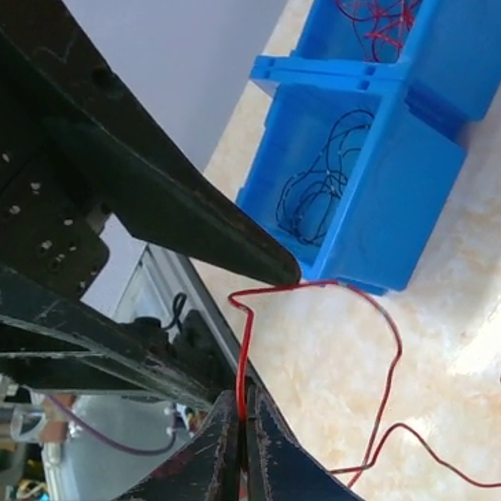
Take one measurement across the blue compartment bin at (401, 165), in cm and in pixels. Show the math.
Real size ~ 14.3 cm
Opposite edges: (315, 278), (384, 84)
Size in pixels = sqrt((384 - 315)**2 + (278 - 84)**2) = 206 px
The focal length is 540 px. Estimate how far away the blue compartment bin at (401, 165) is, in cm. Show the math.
Distance = focal length * real size / size in pixels = 540 * 14.3 / 206 = 37.5 cm
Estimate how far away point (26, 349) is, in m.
0.165
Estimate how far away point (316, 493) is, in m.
0.080
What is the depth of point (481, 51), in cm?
39.9
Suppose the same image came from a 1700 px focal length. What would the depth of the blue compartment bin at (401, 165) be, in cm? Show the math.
Distance = focal length * real size / size in pixels = 1700 * 14.3 / 206 = 118.0 cm
